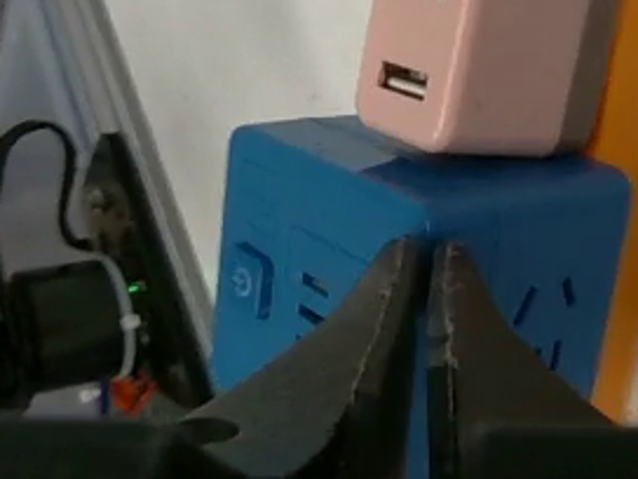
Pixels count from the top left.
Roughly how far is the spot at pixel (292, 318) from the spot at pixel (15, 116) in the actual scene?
Approximately 55.9 centimetres.

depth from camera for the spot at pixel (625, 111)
Estimated at 17.6 centimetres.

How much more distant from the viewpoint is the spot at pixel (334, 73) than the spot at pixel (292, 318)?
About 14.2 centimetres.

